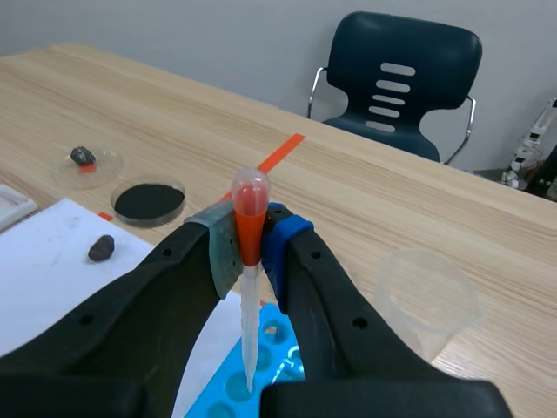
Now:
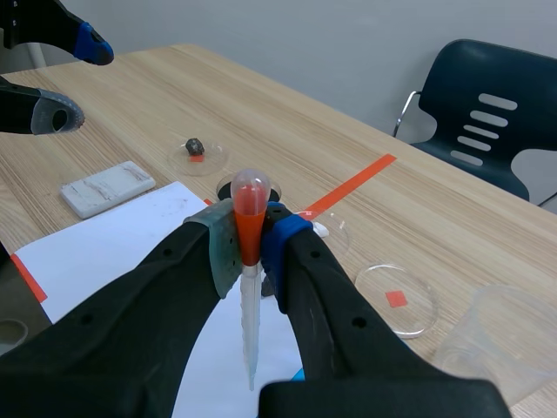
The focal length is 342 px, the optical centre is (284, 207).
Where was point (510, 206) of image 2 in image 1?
[416, 168]
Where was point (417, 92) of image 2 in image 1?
[323, 68]
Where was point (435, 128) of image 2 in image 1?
[347, 101]
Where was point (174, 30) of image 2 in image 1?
[54, 27]
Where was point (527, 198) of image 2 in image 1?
[436, 156]
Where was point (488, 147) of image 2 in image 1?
[397, 113]
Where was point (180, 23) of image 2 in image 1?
[60, 19]
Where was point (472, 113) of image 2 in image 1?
[377, 83]
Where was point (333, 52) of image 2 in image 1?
[235, 37]
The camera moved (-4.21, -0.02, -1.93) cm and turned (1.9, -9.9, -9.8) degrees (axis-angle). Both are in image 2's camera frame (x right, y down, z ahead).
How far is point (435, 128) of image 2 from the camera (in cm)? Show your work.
In image 1: (347, 101)
Lens distortion: small
Without the rotation = (347, 101) rotated by (-1.9, 9.9, 9.8) degrees = (427, 126)
Disparity in x = 427 - 435 = -8 px, too small to triangulate
Depth by eye: about 123.9 cm
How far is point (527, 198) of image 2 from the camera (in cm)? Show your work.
In image 1: (436, 156)
Lens distortion: small
Without the rotation = (436, 156) rotated by (-1.9, 9.9, 9.8) degrees = (519, 197)
Disparity in x = 519 - 527 = -8 px, too small to triangulate
Depth by eye: about 112.1 cm
